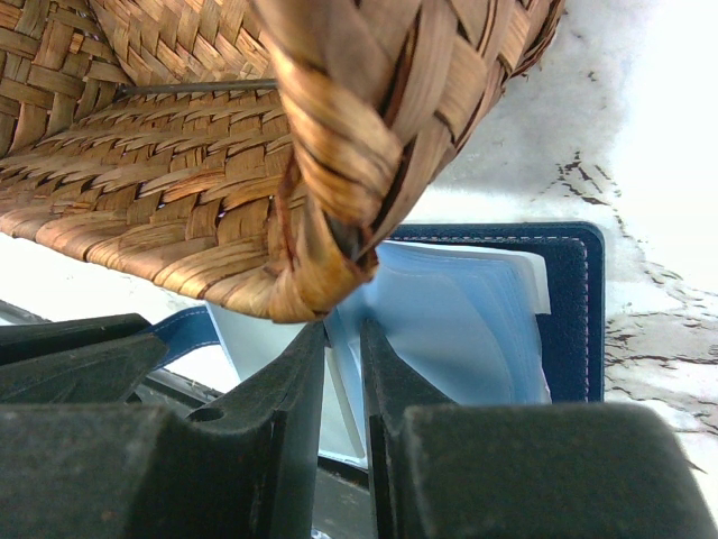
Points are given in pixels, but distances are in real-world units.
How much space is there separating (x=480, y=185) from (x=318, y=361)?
6.0cm

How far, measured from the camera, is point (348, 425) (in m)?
0.168

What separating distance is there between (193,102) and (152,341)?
99mm

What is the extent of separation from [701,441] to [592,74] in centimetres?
9.3

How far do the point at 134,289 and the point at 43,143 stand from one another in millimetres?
121

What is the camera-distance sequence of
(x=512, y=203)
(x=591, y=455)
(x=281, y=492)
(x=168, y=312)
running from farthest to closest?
1. (x=168, y=312)
2. (x=512, y=203)
3. (x=281, y=492)
4. (x=591, y=455)

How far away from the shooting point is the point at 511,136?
0.100m

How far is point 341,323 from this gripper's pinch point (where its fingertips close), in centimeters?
0.3

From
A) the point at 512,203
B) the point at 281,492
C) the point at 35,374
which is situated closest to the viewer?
the point at 281,492

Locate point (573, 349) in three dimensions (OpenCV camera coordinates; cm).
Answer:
(5.4, 2.0, 11.1)

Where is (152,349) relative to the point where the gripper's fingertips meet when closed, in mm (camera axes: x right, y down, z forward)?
(-80, 12, 30)

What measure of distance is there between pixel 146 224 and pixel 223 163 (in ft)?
0.077

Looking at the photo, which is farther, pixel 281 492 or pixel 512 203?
pixel 512 203

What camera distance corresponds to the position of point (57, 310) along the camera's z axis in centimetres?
33.6

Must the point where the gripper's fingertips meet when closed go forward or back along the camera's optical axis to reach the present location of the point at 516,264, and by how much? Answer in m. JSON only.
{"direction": "back", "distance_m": 0.041}

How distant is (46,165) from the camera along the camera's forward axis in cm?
11.2

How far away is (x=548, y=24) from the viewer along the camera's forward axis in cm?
7.8

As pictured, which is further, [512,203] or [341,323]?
[341,323]

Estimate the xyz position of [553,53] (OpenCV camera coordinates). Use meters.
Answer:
(0.039, -0.044, 0.088)

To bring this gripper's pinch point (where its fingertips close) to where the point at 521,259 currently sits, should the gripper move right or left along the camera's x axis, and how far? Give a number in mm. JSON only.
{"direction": "right", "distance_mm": 45}

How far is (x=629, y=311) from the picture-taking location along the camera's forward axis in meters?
0.103

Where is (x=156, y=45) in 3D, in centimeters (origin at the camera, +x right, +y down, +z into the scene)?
(-6.7, -7.4, 14.3)

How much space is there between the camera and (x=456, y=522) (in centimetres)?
2.9

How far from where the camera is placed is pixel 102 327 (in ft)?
0.577

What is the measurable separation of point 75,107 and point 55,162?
5.0 cm

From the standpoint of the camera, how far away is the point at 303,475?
0.082 meters

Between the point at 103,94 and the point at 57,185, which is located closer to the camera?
the point at 57,185
